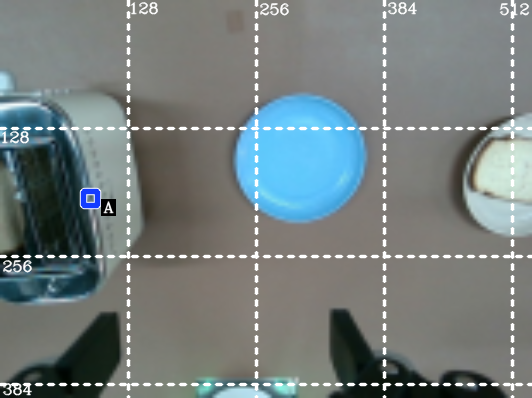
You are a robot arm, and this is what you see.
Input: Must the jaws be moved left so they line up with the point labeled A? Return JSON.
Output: {"estimate": true}
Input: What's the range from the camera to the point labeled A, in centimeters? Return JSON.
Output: {"estimate_cm": 40.1}
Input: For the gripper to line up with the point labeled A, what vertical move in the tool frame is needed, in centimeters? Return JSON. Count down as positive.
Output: {"down_cm": -2.4}
